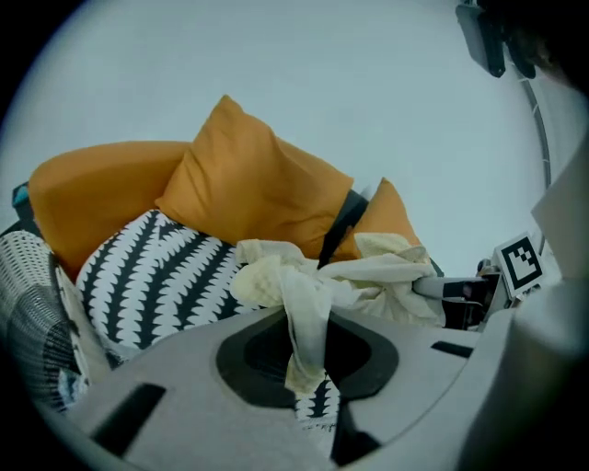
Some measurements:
1. Need to know the nearer one: point <206, 138> or point <302, 155>.
The nearer one is point <206, 138>.
2. Looking at this photo, would you say point <234, 250> is nearer to the camera than point <217, 262>? Answer yes or no.
No.
3. depth from camera for point <171, 215>
I'd say 25.8 cm.
